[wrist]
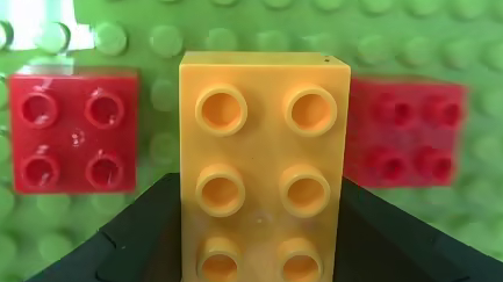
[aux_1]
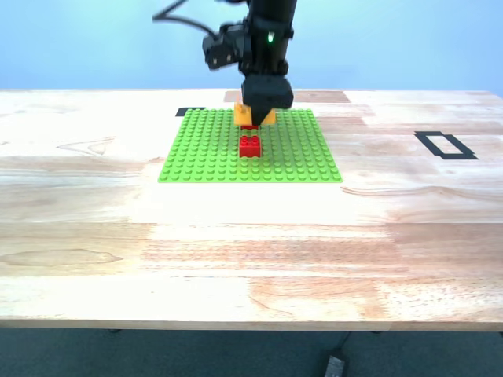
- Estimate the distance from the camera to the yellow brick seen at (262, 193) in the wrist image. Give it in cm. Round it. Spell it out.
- nine centimetres
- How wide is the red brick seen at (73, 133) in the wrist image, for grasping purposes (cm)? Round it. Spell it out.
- three centimetres
